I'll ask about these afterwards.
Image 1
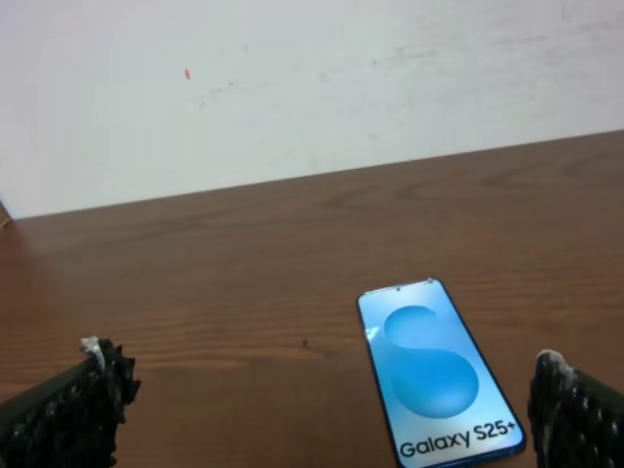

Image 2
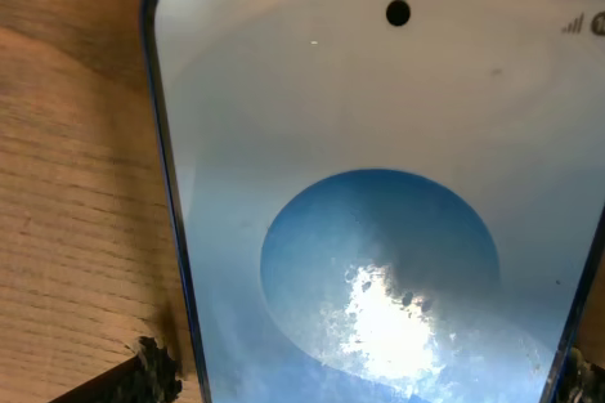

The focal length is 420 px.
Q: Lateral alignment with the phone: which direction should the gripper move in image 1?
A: right
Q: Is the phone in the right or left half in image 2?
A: right
